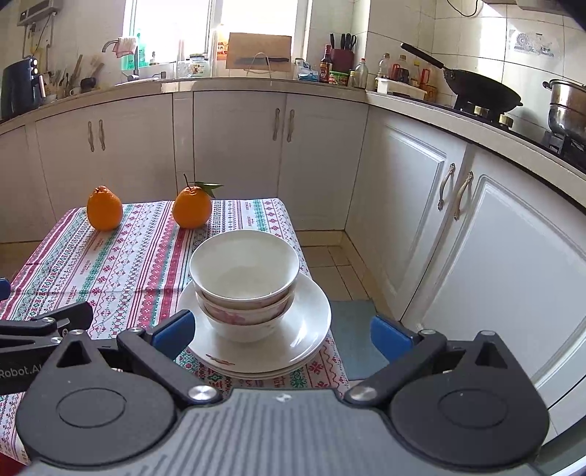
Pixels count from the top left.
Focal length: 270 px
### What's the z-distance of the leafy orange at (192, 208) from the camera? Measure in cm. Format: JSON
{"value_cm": 49.3}

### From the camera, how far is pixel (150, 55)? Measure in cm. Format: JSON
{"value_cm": 115.9}

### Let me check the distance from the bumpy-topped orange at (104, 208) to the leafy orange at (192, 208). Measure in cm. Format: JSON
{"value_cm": 18.8}

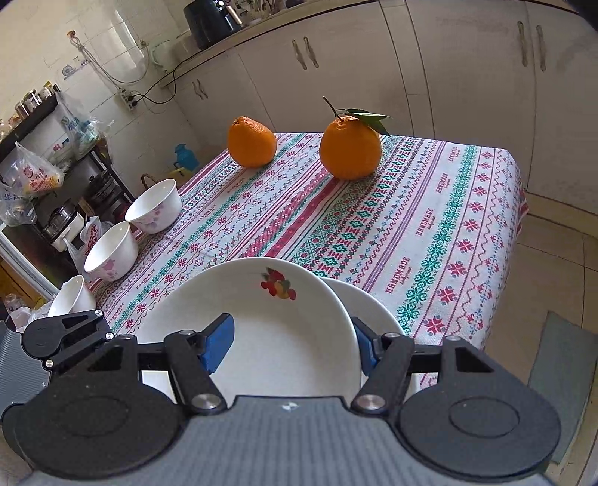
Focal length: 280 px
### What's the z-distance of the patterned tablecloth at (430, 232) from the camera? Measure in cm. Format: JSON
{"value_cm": 25.1}

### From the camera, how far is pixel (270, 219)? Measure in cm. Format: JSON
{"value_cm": 35.2}

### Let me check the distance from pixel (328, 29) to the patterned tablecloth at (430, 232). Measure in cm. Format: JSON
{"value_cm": 93.9}

